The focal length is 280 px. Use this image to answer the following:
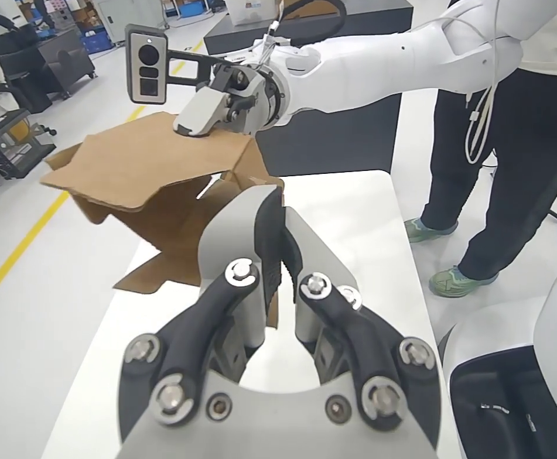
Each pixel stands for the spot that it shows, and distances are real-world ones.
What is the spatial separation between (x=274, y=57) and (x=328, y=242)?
367 mm

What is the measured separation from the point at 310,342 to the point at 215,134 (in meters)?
0.156

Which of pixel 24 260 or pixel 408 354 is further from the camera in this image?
pixel 24 260

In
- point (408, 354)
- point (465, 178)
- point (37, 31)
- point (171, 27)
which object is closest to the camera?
point (408, 354)

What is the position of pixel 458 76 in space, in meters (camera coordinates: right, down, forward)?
(0.247, -0.209, 0.360)

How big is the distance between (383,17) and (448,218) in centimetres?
82.4

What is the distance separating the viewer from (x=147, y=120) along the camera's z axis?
7.36 inches

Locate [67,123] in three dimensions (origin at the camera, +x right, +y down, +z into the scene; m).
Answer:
(-2.349, -1.166, 2.946)

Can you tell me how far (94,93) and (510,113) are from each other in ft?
14.199

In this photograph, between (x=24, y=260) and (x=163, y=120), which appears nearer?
(x=163, y=120)

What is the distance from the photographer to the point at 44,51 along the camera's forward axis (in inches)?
122.60

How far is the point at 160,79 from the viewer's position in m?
0.261

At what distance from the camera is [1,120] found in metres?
2.178

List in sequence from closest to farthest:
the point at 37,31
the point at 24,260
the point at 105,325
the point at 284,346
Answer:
the point at 284,346 < the point at 105,325 < the point at 24,260 < the point at 37,31

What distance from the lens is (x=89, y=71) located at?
12.318ft

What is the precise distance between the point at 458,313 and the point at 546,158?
2.276ft

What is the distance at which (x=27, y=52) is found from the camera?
9.897 ft

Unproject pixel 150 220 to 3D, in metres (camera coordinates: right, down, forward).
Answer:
(-0.088, -0.006, 0.192)

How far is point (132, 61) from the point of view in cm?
24.2

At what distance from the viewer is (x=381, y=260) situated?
530 mm

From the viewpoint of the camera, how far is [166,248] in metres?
0.198

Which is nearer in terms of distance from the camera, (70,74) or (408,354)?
(408,354)

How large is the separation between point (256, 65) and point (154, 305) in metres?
0.470
